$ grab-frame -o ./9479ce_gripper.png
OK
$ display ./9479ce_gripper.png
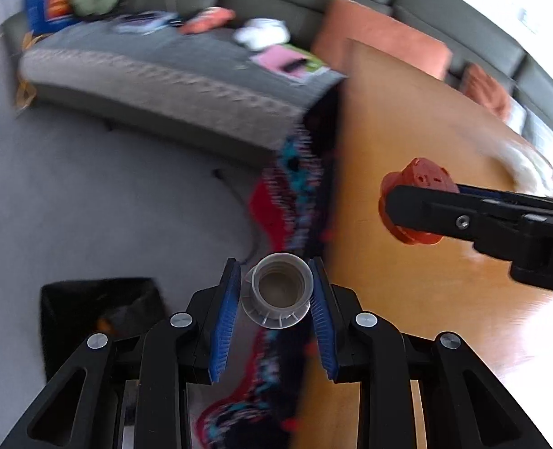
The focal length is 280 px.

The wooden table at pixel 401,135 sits 0.309 metres from the camera.
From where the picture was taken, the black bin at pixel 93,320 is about 0.627 metres away.
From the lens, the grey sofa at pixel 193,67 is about 0.739 metres away.
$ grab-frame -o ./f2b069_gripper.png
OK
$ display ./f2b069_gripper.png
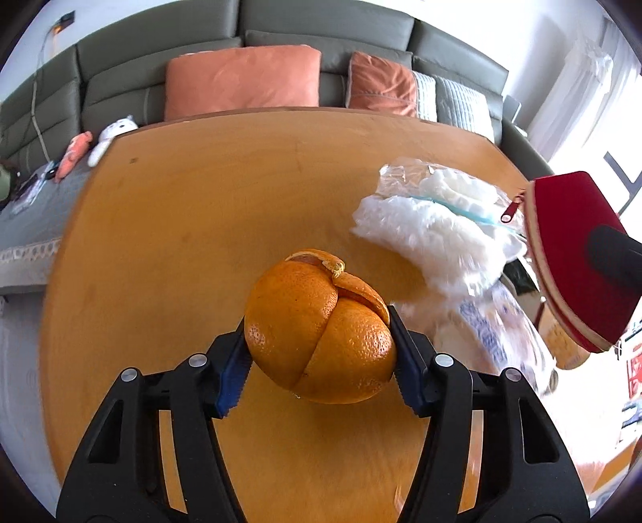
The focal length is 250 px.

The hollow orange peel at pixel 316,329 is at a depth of 0.082 metres.
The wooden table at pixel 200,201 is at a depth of 0.198 metres.
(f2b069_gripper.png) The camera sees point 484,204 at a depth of 0.201 metres.
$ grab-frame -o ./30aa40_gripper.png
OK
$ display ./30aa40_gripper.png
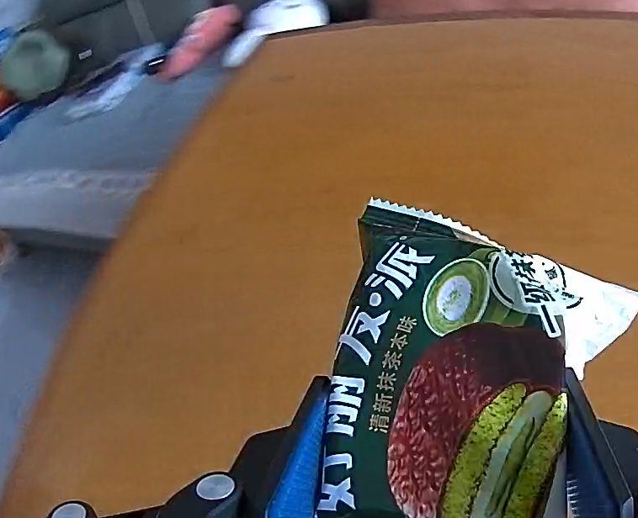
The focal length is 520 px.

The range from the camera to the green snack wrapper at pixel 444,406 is 0.097 metres.
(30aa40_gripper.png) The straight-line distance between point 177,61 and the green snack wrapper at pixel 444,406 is 1.227 metres.
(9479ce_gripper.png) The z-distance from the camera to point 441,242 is 0.225 metres.
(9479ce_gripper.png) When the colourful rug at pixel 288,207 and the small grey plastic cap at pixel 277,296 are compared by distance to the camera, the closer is the small grey plastic cap.
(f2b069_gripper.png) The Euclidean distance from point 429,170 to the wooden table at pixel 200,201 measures 0.216 metres.
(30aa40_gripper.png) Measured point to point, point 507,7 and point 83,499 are 0.923 metres apart.
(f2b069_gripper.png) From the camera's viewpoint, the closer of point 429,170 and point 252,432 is point 252,432.
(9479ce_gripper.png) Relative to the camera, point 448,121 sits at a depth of 0.387 metres.
